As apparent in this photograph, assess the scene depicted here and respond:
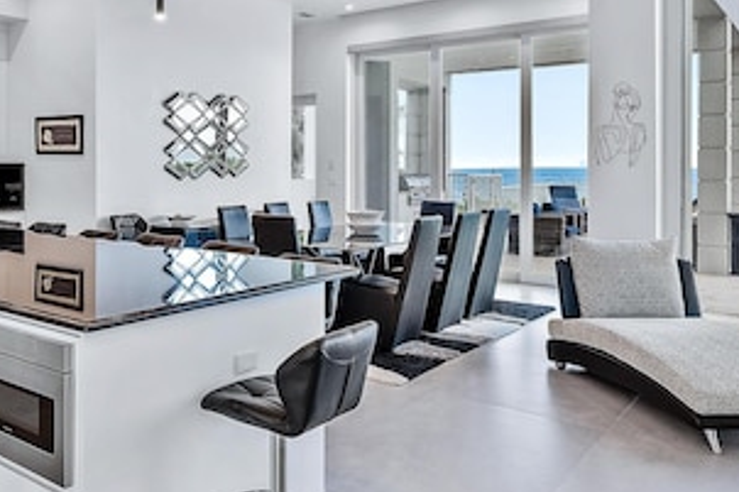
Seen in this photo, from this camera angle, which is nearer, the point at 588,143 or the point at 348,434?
the point at 348,434

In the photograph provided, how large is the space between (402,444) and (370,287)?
1.82 meters

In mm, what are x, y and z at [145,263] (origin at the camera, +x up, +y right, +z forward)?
(-76, -959, 3002)

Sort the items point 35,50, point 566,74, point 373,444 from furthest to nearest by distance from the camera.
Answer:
point 566,74, point 35,50, point 373,444

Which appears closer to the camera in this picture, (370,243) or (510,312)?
(370,243)

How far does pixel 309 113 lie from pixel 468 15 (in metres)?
2.53

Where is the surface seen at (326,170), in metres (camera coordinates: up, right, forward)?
(1.04, -0.61, 9.85)

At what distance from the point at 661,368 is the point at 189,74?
17.1ft

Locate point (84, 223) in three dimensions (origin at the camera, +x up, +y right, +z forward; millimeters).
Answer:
(196, -2711, 6542)

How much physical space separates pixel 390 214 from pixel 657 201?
184 inches

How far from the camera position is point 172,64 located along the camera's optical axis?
23.3 ft

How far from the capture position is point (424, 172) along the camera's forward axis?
9.45m

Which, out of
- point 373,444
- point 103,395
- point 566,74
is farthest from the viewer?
point 566,74

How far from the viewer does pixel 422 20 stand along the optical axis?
9.14 meters

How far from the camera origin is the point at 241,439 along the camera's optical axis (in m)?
2.57

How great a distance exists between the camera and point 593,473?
3.53m

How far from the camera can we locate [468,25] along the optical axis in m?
8.82

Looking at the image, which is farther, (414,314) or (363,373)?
(414,314)

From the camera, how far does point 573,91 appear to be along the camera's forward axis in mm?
8446

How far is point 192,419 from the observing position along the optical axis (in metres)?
2.36

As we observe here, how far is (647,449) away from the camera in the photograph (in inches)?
152

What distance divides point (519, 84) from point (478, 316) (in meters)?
3.24

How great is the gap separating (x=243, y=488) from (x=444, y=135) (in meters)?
7.01
